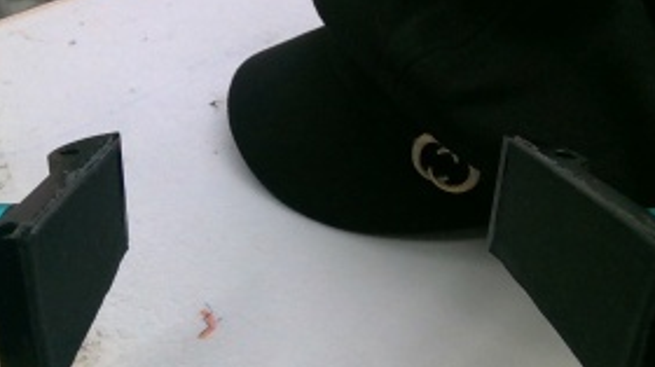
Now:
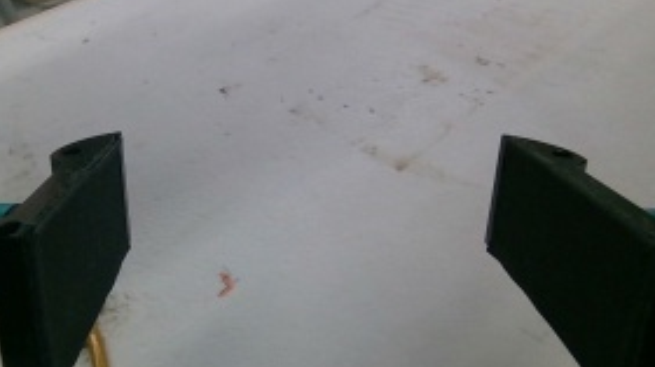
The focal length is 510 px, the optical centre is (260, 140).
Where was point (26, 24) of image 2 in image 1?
[12, 21]
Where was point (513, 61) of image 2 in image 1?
hidden
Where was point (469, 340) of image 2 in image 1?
out of view
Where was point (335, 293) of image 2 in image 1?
[325, 339]
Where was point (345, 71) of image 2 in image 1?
hidden
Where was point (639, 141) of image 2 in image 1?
hidden
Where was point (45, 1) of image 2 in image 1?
out of view
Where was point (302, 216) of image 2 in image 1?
[293, 248]
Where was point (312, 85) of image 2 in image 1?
hidden
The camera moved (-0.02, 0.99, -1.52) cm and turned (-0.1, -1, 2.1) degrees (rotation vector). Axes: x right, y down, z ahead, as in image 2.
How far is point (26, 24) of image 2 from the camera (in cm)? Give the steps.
Match in image 1: (12, 21)
Lens distortion: small
Corrected for the turn = (12, 21) rotated by (0.1, 1, -2.1) degrees = (19, 30)
Shift in x = 19 − 26 = -7 px, too small to triangulate
Estimated depth ≈ 45.2 cm
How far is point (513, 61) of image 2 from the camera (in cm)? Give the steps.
Match in image 1: hidden, so can't triangulate
Estimated depth ≈ 28.2 cm
